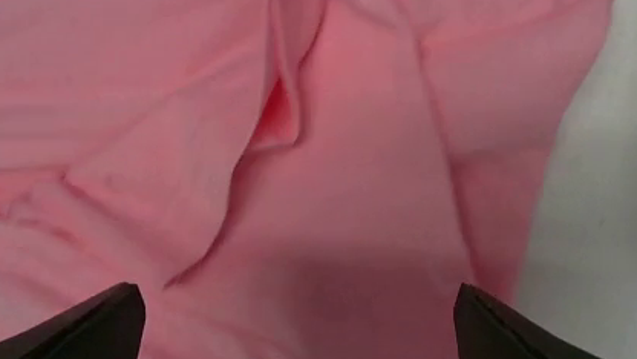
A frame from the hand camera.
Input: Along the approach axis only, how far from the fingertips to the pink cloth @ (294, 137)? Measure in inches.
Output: Approx. 4 inches.
